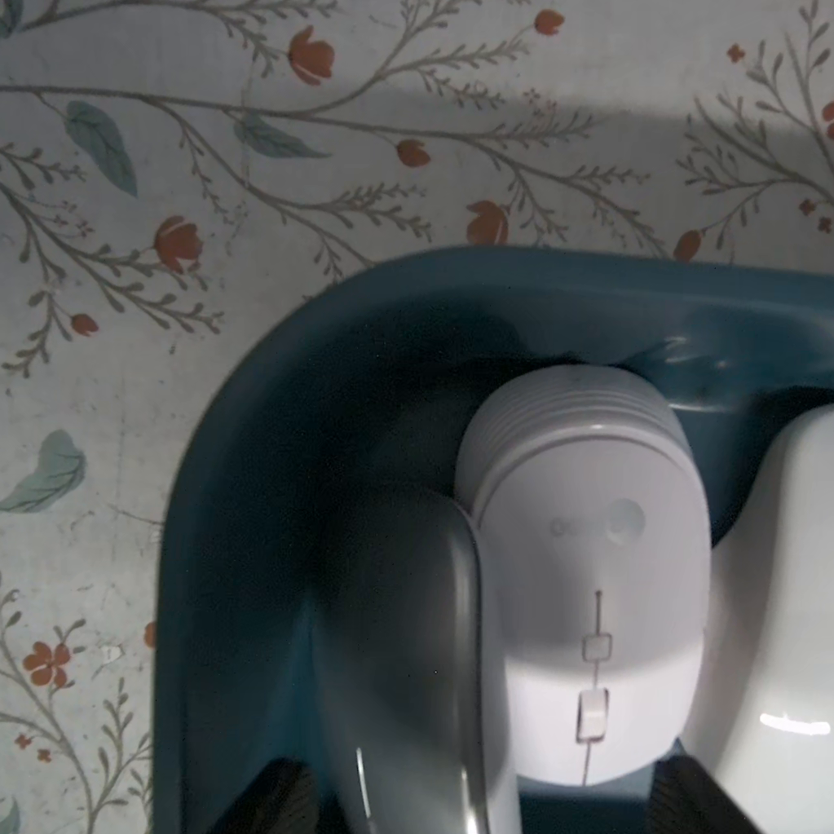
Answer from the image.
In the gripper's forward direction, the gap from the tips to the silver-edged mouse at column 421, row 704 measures 0.4 in.
